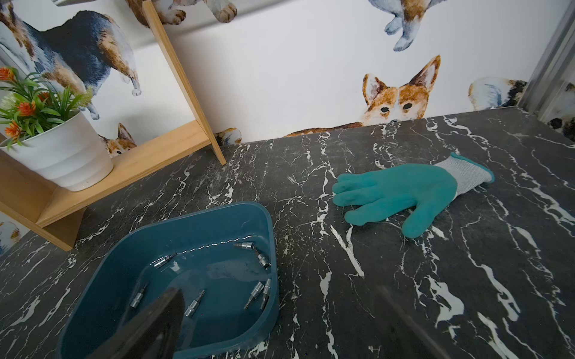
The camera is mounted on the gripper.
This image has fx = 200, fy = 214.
Robot, how far forward along the gripper's pointing direction is the glove from your fingertips?
Answer:
20.2 cm
Determine the left-right offset of the glove from the fingertips.
Answer:
21.6 cm right
